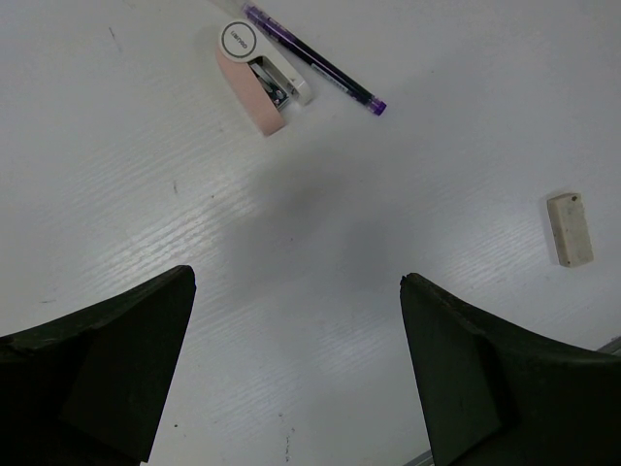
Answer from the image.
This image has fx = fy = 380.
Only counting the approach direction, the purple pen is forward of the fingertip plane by 17.2 cm.
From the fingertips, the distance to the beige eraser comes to 24.2 cm.
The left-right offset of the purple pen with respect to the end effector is 0.8 cm to the right.
